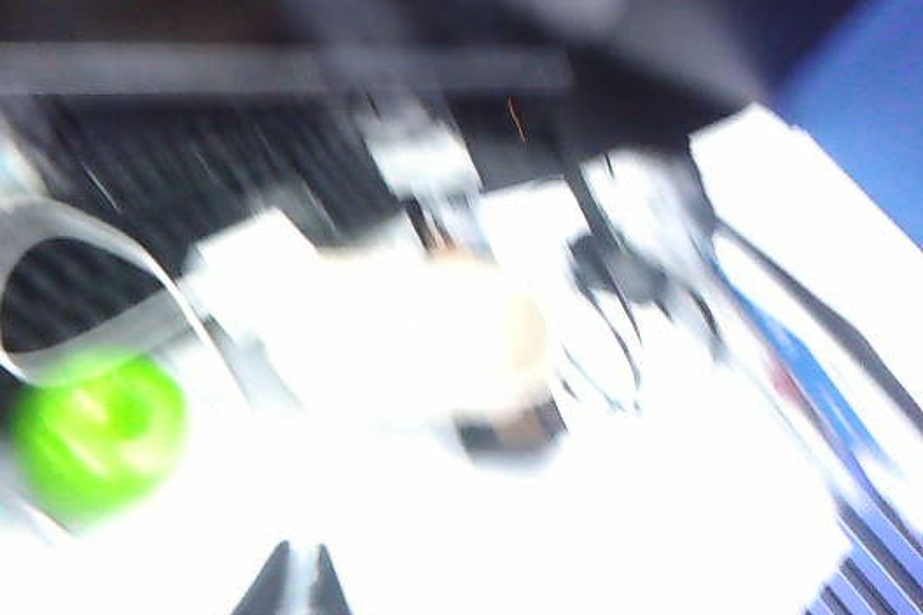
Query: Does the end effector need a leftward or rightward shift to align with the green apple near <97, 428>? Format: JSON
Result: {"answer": "left"}
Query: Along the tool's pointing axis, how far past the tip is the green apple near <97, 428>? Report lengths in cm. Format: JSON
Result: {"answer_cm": 21.7}
